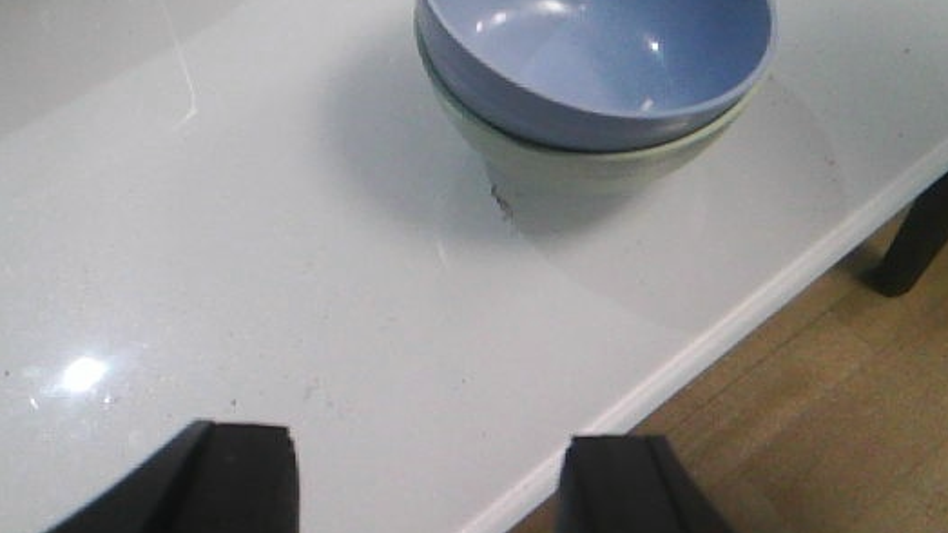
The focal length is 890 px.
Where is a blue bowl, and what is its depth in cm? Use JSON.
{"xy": [591, 19], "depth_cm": 37.7}
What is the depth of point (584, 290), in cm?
34.4
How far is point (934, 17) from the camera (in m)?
0.400
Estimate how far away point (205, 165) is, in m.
0.381
